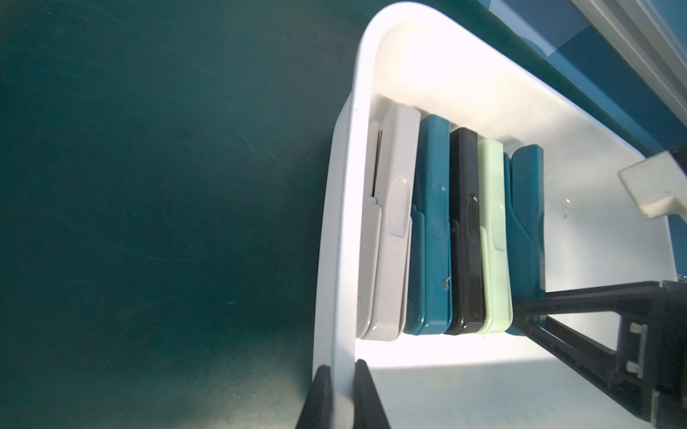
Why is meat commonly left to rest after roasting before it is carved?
Resting allows the meat to retain more of its juices when it is cut.
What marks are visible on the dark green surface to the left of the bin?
Fine, light scratches
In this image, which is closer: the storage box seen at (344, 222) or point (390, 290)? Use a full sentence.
Looking at the storage box seen at (344, 222) and point (390, 290), the camera sits closer to the storage box seen at (344, 222).
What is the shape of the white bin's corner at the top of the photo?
Rounded
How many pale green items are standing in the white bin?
One item
